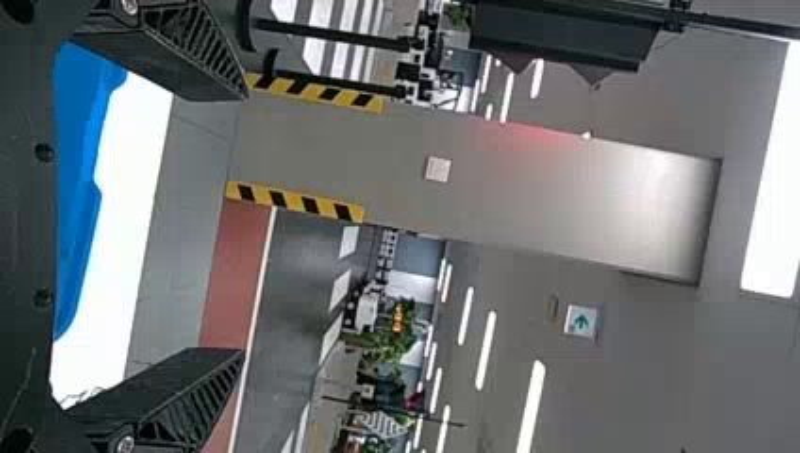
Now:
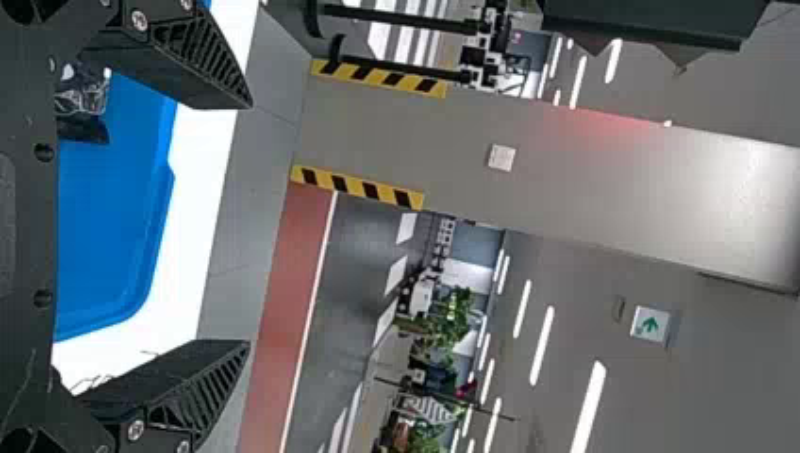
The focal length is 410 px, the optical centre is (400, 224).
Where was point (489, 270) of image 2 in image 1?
[433, 280]
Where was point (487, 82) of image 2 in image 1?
[423, 96]
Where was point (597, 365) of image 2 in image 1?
[536, 364]
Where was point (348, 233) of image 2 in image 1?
[288, 248]
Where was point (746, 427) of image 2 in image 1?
[665, 408]
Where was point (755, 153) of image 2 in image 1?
[659, 161]
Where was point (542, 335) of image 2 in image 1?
[485, 340]
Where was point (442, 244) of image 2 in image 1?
[385, 256]
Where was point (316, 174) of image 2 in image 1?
[252, 190]
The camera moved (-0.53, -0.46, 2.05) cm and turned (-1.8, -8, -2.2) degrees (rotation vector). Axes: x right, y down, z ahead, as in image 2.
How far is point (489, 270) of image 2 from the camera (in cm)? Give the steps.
In image 1: (433, 280)
Lens distortion: small
Corrected for the turn = (433, 280) rotated by (1.8, 8, 2.2) degrees = (489, 270)
Shift in x = 489 - 489 = 0 px, too small to triangulate
Estimated depth ≈ 1437.0 cm
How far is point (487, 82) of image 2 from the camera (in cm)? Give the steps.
In image 1: (423, 96)
Lens distortion: small
Corrected for the turn = (423, 96) rotated by (1.8, 8, 2.2) degrees = (487, 81)
Shift in y = 81 - 82 = -1 px, too small to triangulate
Estimated depth ≈ 907.9 cm
